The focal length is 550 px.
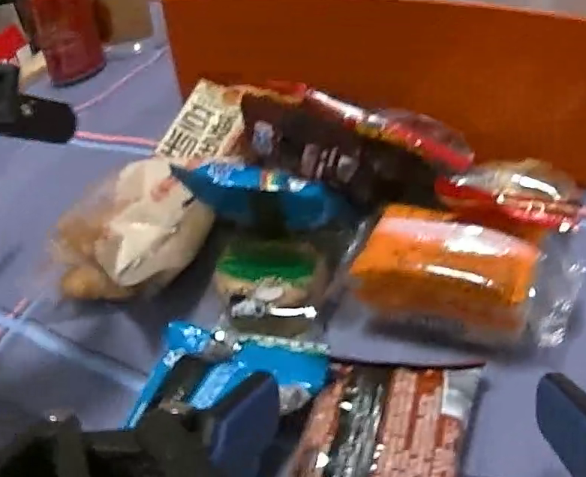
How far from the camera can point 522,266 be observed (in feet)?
0.653

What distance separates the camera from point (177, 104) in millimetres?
442

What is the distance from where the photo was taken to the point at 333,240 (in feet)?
0.844

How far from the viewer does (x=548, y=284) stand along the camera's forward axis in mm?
206

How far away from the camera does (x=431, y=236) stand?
217mm

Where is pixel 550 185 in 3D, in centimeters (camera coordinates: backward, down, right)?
(-21.1, -2.2, 10.4)

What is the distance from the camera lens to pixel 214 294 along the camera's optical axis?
0.882 ft

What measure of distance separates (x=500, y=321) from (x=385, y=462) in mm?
74

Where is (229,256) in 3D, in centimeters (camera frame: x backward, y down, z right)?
(-25.6, 0.8, -2.9)

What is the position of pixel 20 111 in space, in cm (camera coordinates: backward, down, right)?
(-17.9, -4.4, -9.9)

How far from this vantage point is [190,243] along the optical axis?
0.256 metres

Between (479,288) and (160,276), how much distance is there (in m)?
0.140

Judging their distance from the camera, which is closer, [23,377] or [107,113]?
[23,377]

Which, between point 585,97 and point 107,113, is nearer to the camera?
point 585,97

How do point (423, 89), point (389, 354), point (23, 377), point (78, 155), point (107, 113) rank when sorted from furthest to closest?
point (107, 113) → point (78, 155) → point (423, 89) → point (23, 377) → point (389, 354)

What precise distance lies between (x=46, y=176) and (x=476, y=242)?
0.320 m

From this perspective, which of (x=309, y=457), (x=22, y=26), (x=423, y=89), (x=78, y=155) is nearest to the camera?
(x=309, y=457)

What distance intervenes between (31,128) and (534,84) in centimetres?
23.6

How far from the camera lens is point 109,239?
24.7cm

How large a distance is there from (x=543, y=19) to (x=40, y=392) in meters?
0.298

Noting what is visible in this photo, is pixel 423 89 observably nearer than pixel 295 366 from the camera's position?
No

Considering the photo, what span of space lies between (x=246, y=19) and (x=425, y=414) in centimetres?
24.3

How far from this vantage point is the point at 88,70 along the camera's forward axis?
52.6 centimetres
